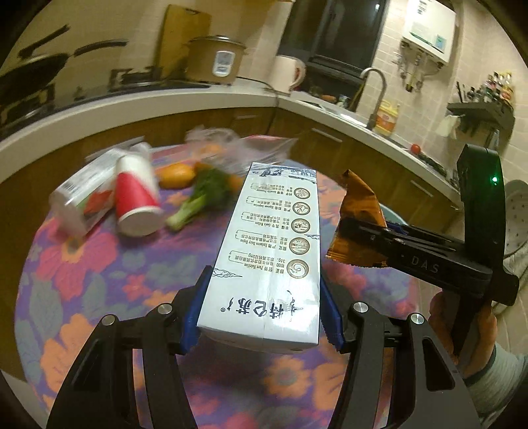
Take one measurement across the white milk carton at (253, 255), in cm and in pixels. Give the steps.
Real size: about 5.2 cm
Edges: (218, 252), (319, 263)
Size in the image = sqrt((319 - 218)^2 + (263 - 252)^2) = 102 px
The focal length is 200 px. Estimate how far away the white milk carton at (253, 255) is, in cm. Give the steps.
Distance from the camera = focal length * real size / size in the image = 200 * 5.2 / 102 = 10.2 cm
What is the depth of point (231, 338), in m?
0.083
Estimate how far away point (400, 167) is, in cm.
71.4
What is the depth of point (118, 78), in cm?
41.4
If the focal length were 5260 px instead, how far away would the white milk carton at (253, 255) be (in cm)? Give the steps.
Distance from the camera = focal length * real size / size in the image = 5260 * 5.2 / 102 = 268.2 cm
